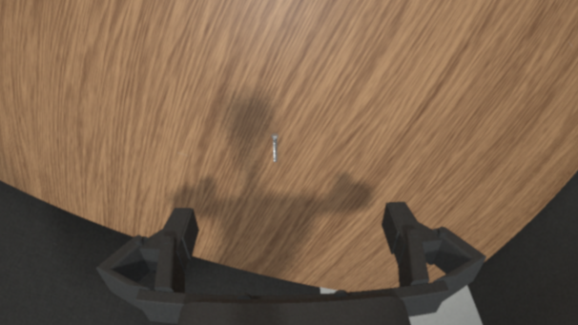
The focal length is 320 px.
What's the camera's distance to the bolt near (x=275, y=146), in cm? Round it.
24
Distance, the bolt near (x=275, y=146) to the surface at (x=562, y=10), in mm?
271
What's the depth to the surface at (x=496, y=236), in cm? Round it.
34
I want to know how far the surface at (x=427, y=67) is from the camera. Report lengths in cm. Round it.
21
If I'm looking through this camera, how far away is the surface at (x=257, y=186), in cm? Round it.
27
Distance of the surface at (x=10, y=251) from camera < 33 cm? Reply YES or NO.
NO
